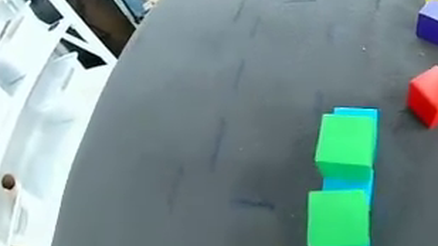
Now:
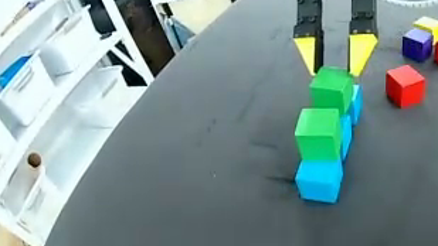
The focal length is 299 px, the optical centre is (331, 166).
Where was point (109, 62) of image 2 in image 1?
[63, 50]
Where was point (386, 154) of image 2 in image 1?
[421, 207]
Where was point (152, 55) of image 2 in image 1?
[107, 28]
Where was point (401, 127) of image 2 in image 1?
[435, 161]
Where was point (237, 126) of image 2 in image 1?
[213, 173]
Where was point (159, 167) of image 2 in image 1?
[132, 240]
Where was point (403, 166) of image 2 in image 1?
out of view
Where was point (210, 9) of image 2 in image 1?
out of view
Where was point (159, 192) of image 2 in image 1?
out of view
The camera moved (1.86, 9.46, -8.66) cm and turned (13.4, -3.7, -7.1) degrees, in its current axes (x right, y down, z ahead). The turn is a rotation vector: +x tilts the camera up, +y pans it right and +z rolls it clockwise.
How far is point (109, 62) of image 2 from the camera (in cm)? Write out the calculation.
Match in image 1: (63, 50)
Lens distortion: too large to triangulate
Depth ≈ 152.9 cm
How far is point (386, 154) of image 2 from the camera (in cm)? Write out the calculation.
Match in image 1: (421, 207)
Lens distortion: small
Corrected for the turn = (421, 207) rotated by (-13.4, 3.7, 7.1) degrees = (439, 297)
Disparity in y = 297 - 154 = 143 px
Pixels from centre = 297 - 166 = 131 px
Depth = (focal length · move down - pixels from centre · move ahead) / disparity = (299 · 9.46 - 131 · (-8.66)) / 143 = (2828.54 - (-1134.46)) / 143 = 3963 / 143 = 27.7 cm
